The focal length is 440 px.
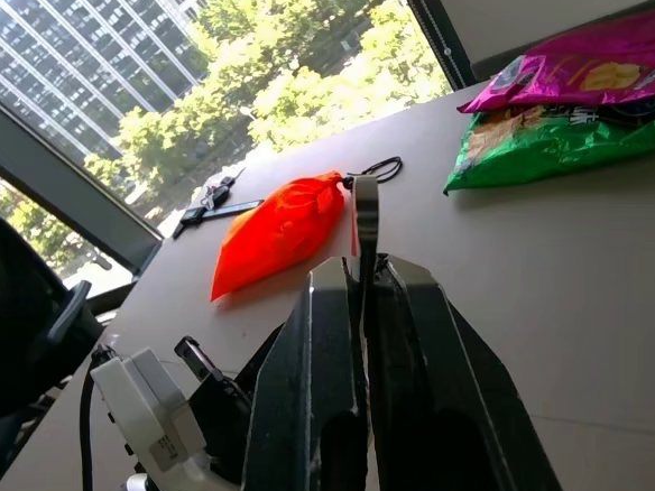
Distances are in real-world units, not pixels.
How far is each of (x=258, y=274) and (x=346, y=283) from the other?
44.0 centimetres

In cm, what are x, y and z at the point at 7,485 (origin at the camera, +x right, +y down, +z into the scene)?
(-42.6, 31.9, 58.6)

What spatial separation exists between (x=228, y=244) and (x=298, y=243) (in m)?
0.093

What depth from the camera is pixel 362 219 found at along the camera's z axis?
7.8 cm

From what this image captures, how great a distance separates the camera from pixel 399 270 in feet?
0.273

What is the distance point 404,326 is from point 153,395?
168 mm

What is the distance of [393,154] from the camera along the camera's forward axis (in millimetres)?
544

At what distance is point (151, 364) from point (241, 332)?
285mm

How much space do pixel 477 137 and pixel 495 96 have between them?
0.044 meters

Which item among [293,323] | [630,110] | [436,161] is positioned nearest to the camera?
[293,323]

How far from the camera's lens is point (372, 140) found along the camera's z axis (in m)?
0.595

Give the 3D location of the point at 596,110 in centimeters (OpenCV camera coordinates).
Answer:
(21.2, -10.7, 35.7)

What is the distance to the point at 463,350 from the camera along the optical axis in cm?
6.5

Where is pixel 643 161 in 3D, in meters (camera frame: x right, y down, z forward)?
(0.231, -0.061, 0.330)

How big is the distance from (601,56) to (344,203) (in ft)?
0.926

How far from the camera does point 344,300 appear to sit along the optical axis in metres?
0.073

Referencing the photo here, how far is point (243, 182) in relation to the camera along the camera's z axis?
77.6cm

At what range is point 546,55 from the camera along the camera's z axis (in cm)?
41.1

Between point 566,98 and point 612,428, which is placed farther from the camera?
point 566,98

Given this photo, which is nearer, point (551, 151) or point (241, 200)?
point (551, 151)

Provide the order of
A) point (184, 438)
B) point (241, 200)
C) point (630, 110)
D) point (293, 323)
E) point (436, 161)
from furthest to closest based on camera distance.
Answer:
point (241, 200)
point (436, 161)
point (630, 110)
point (184, 438)
point (293, 323)

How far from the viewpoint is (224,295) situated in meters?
0.560

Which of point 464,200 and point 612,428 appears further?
point 464,200
